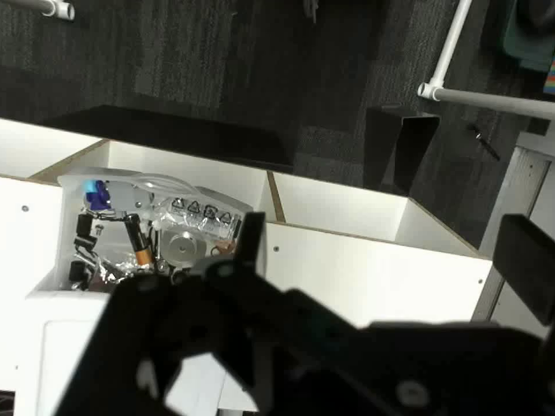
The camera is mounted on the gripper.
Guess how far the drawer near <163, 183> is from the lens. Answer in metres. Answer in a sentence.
The distance from the camera to the drawer near <163, 183> is 0.365 m.
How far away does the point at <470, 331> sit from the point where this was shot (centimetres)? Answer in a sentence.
Seen from the camera, the point at <470, 331> lies at a depth of 9.2 cm.
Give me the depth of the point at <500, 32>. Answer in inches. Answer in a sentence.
Along the camera's viewing axis, the point at <500, 32> is 45.0 in out.
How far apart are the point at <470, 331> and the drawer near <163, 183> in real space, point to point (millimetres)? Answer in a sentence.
Taking depth into account, the point at <470, 331> and the drawer near <163, 183> are 310 mm apart.
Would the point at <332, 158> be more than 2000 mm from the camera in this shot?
no
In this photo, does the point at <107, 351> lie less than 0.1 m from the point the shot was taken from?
yes
